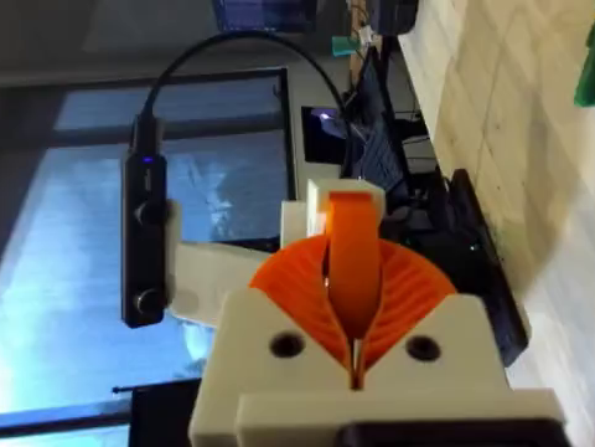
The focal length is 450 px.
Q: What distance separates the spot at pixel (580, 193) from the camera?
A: about 0.262m
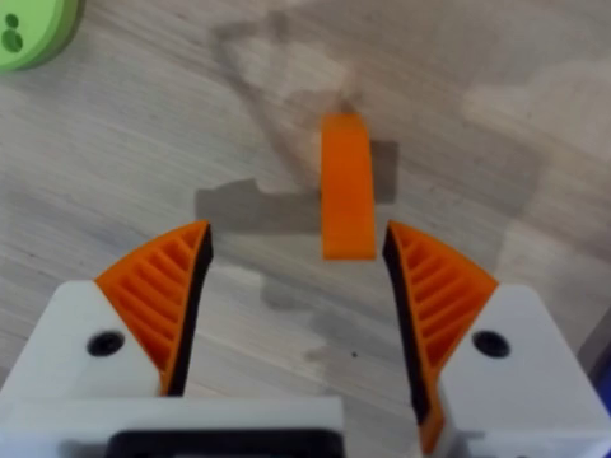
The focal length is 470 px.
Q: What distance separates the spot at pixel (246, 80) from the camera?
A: about 0.236m
